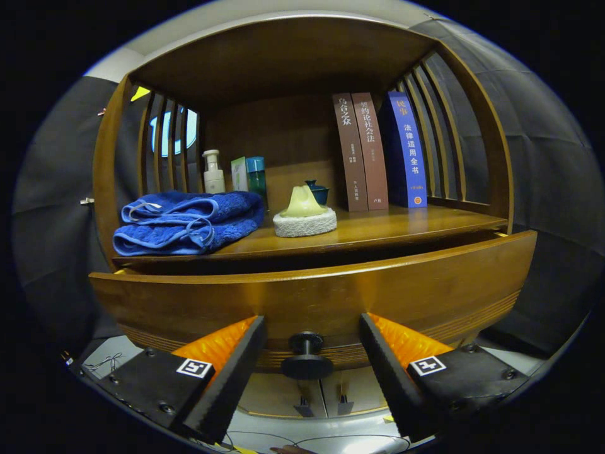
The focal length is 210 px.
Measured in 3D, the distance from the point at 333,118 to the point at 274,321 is 54 centimeters.
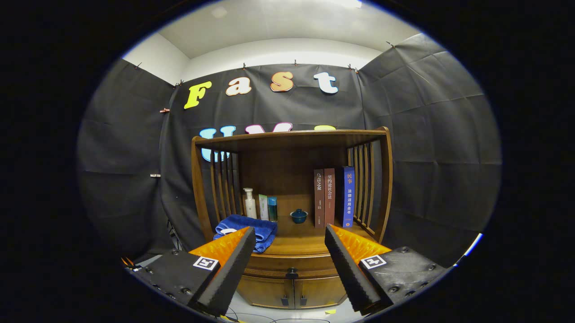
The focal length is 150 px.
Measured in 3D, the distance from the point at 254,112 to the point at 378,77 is 121 centimeters.
